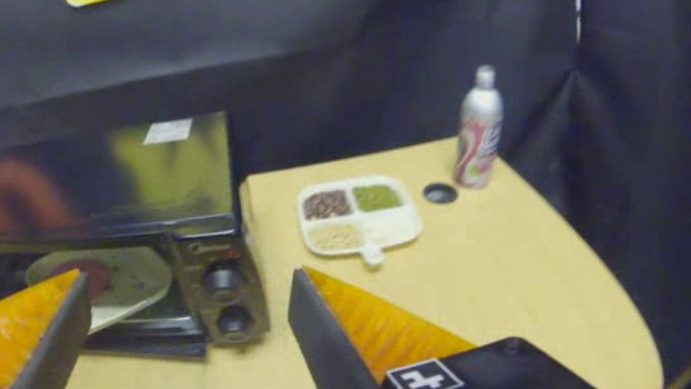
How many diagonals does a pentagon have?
A pentagon has five diagonals.
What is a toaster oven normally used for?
Baking or toasting food
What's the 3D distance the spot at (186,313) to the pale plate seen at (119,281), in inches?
~3.7 inches
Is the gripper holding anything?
No, nothing is visible between the gripper's fingers.
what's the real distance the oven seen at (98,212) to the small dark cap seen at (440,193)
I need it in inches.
~19.5 inches
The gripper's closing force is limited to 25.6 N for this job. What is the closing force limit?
25.6 N
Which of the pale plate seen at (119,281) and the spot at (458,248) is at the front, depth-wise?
The pale plate seen at (119,281)
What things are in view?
A black toaster oven, a divided white dish, a bottle, a small dark round object and gripper fingers are around a pale yellow table.
